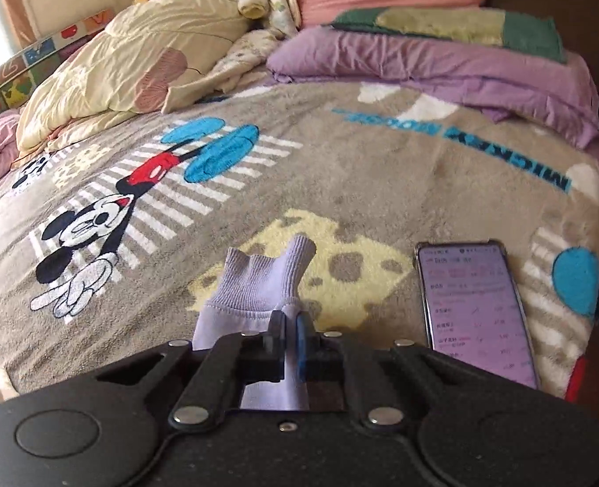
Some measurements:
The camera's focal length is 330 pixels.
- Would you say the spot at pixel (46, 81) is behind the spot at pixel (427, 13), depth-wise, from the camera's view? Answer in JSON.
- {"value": true}
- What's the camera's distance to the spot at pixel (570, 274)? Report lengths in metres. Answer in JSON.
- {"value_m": 0.202}
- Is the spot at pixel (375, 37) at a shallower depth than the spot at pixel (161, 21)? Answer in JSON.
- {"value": true}
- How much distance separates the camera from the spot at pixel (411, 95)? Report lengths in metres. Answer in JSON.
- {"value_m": 0.455}
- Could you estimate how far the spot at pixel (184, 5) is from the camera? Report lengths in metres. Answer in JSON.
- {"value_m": 0.688}
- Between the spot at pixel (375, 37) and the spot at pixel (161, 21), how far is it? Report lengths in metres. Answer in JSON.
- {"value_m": 0.556}
